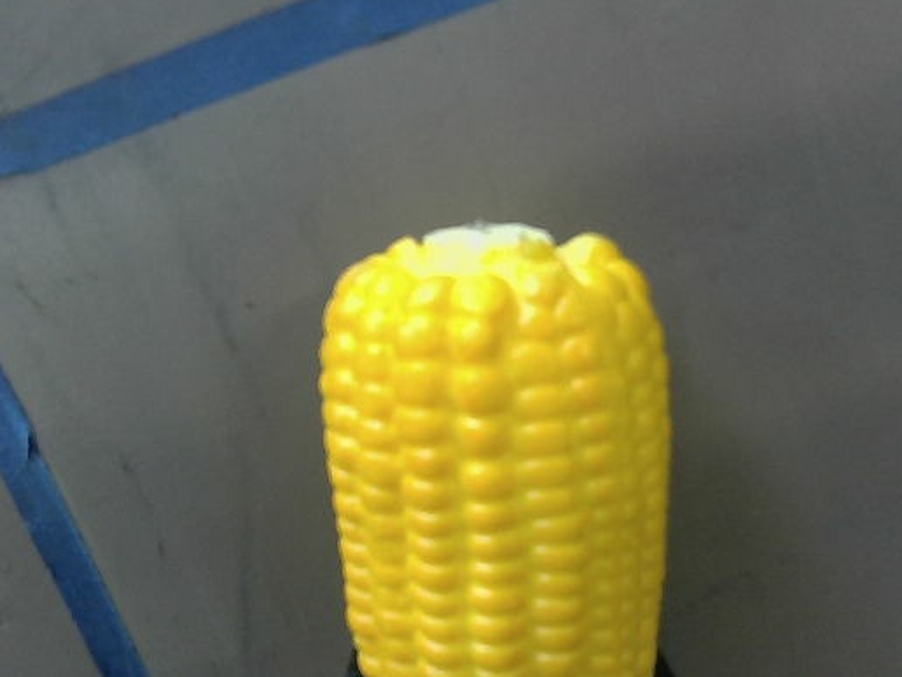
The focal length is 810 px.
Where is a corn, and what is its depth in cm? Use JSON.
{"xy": [493, 361], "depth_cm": 9.2}
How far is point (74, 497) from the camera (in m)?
0.160
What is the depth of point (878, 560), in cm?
15.2
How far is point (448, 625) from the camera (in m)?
0.106
